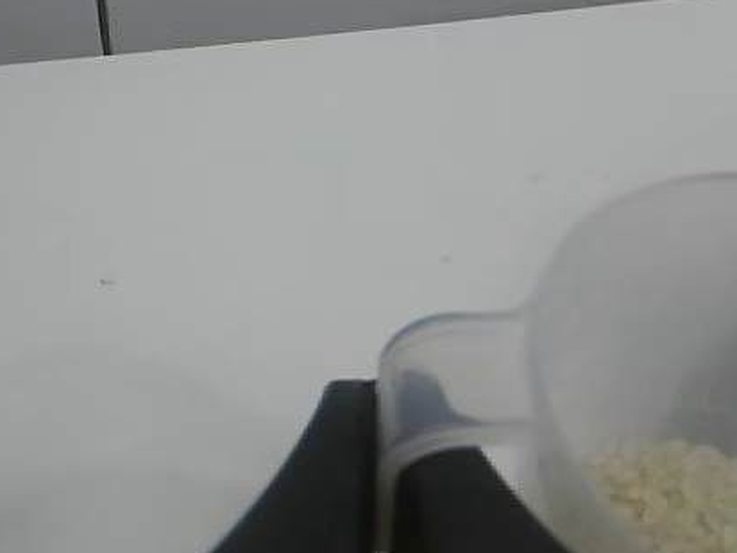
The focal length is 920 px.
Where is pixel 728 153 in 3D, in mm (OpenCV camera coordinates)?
(140, -48, 354)

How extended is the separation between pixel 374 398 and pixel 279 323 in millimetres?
158

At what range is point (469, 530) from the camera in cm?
8.3

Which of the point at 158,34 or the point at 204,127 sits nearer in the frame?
the point at 204,127

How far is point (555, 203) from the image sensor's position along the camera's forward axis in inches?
12.62

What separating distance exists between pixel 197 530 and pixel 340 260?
0.324 ft

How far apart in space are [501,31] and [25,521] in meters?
0.283

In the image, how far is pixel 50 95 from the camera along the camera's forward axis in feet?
1.090

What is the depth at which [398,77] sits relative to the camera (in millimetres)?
367

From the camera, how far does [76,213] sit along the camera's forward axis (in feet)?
0.951

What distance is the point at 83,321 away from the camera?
260 millimetres

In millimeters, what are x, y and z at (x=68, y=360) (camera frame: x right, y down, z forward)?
(-79, 22, 249)

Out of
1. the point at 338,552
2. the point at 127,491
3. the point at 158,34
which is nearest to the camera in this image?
the point at 338,552

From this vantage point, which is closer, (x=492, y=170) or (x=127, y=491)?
(x=127, y=491)

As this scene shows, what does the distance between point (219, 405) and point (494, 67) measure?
0.204 m

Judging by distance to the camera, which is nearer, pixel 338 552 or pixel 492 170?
pixel 338 552

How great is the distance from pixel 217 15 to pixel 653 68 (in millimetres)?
208

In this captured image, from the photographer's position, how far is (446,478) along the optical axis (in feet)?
0.303

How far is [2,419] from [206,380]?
50 millimetres

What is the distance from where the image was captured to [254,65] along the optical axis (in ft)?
1.185

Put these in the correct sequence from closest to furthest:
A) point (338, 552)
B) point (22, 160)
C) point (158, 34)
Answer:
1. point (338, 552)
2. point (22, 160)
3. point (158, 34)

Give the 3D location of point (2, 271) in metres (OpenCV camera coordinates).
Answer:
(-0.105, -0.002, 0.269)

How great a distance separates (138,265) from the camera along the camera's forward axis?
27.7 centimetres
